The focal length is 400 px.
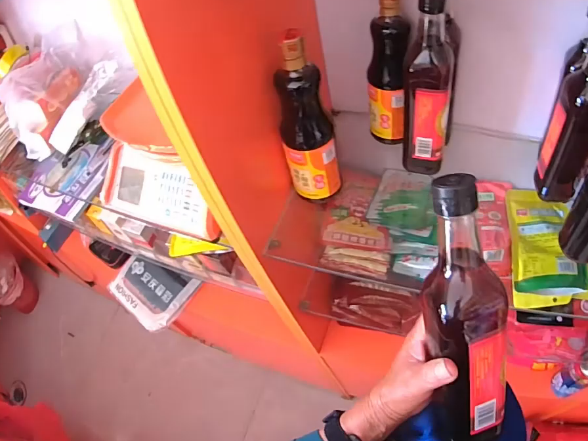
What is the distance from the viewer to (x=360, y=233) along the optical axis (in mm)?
654

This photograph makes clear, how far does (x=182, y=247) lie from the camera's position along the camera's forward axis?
0.677m

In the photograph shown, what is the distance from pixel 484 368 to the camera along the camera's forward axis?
27.0 cm

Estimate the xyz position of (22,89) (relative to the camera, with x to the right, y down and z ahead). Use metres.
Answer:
(-0.629, -0.257, 0.721)

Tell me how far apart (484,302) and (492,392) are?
94 millimetres

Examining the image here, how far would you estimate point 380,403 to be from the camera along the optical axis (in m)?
0.333

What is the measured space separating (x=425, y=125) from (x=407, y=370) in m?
0.303

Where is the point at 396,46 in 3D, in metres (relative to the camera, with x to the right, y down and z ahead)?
(0.127, -0.225, 0.475)

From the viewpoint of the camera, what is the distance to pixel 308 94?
426mm

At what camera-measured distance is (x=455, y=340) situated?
0.871 feet

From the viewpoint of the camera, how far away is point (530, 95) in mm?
494

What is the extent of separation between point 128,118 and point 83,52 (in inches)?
13.18

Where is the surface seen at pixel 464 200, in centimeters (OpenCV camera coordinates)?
(10.9, -1.2, 24.4)

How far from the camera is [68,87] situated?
0.795 metres

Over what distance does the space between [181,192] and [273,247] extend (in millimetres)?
150

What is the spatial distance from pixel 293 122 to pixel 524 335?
1.862ft

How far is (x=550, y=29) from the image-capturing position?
1.349ft
